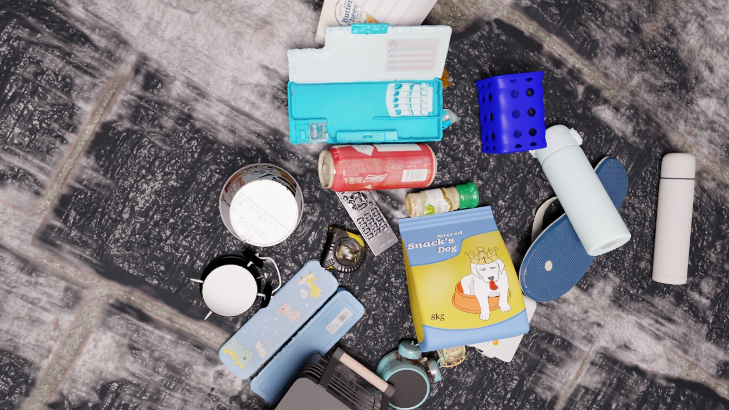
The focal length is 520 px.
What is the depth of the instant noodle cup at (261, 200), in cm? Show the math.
Edges: (219, 204), (303, 204)
Physical size ≈ 11.6 cm
Apparent size = 303 − 219 = 84 px
Depth = focal length × physical size ÷ apparent size = 520 × 11.6 ÷ 84 = 71.8 cm
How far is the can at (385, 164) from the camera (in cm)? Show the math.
Edges: (317, 169), (437, 164)
Physical size ≈ 17.5 cm
Apparent size = √((437 − 317)² + (169 − 164)²) = 120 px
Depth = focal length × physical size ÷ apparent size = 520 × 17.5 ÷ 120 = 75.8 cm
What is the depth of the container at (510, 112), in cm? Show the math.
Edges: (510, 74), (510, 153)
Physical size ≈ 12.2 cm
Apparent size = 153 − 74 = 79 px
Depth = focal length × physical size ÷ apparent size = 520 × 12.2 ÷ 79 = 80.3 cm
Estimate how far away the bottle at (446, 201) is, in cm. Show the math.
Edges: (405, 206), (478, 193)
Physical size ≈ 11.6 cm
Apparent size = √((478 − 405)² + (206 − 193)²) = 74 px
Depth = focal length × physical size ÷ apparent size = 520 × 11.6 ÷ 74 = 81.5 cm
